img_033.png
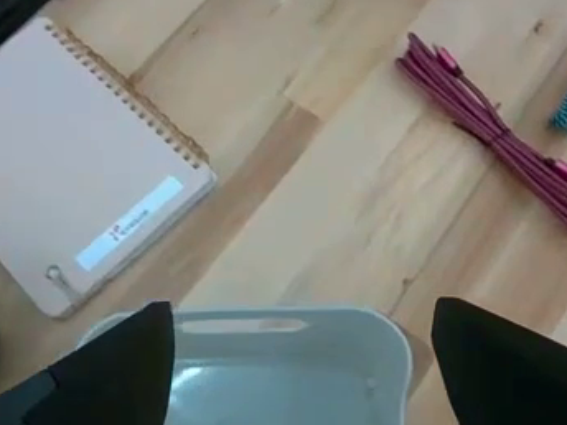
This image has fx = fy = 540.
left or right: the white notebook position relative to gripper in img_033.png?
left
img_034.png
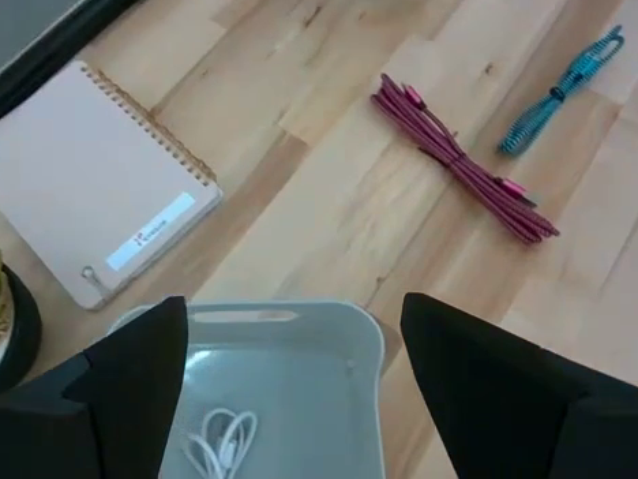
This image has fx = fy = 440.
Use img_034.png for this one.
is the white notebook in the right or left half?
left
